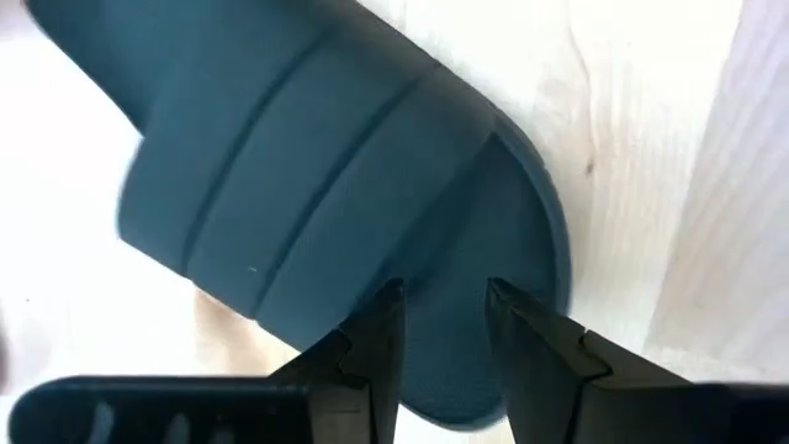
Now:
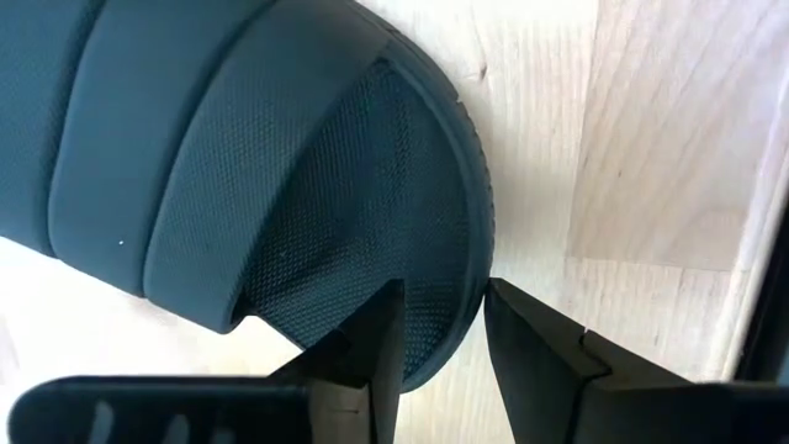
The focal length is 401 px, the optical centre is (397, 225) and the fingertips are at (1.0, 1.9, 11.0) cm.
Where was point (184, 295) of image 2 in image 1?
[293, 322]
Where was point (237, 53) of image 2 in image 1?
[386, 124]
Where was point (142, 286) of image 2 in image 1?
[257, 310]
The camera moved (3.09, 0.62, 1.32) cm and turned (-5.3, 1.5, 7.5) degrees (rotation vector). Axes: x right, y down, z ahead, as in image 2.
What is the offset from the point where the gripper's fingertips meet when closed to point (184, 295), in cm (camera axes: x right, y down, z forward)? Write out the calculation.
In image 1: (293, 322)
Lens distortion: small
Corrected for the turn = (293, 322) rotated by (5.3, -1.5, -7.5) degrees = (295, 297)
Shift in x = 295 - 184 = 111 px
Pixels from centre = 295 - 397 = -102 px
Depth = (focal length * move right - pixels from centre * move ahead) / shift = (401 * 3.09 - (-102) * 1.32) / 111 = (1239.09 - (-134.64)) / 111 = 1373.73 / 111 = 12.4 cm
Right of the camera = (x - centre x) * depth / focal length = (184 - 397) * 12.4 / 401 = -6.6 cm
Down from the camera = (y - centre y) * depth / focal length = (295 - 225) * 12.4 / 401 = 2.2 cm
From the fingertips = (right, down, depth) - fingertips = (-6.6, 2.2, 12.4) - (1.0, 1.9, 11.0) = (-7.6, 0.3, 1.4) cm
Would closing now pinch that exact spot? no
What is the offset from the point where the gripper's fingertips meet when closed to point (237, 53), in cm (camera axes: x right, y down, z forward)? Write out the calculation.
In image 1: (386, 124)
Lens distortion: small
Corrected for the turn = (386, 124) rotated by (5.3, -1.5, -7.5) degrees = (359, 87)
Shift in x = 359 - 237 = 122 px
Pixels from centre = 359 - 397 = -38 px
Depth = (focal length * move right - pixels from centre * move ahead) / shift = (401 * 3.09 - (-38) * 1.32) / 122 = (1239.09 - (-50.16)) / 122 = 1289.25 / 122 = 10.6 cm
Right of the camera = (x - centre x) * depth / focal length = (237 - 397) * 10.6 / 401 = -4.2 cm
Down from the camera = (y - centre y) * depth / focal length = (53 - 225) * 10.6 / 401 = -4.5 cm
From the fingertips = (right, down, depth) - fingertips = (-4.2, -4.5, 10.6) - (1.0, 1.9, 11.0) = (-5.2, -6.4, -0.4) cm
Would closing now pinch that exact spot? no
